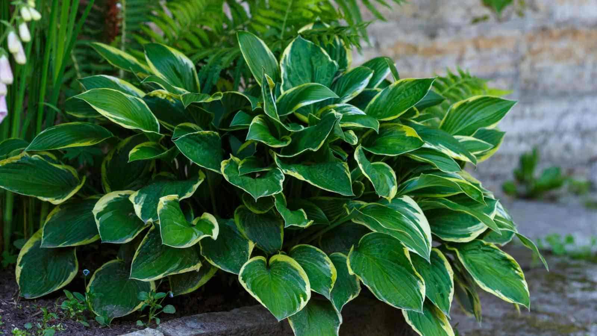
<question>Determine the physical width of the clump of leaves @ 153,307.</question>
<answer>0.2 ft</answer>
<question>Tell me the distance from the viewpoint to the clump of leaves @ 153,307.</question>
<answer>4.8 ft</answer>
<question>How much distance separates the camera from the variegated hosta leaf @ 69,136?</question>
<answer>5.1 ft</answer>
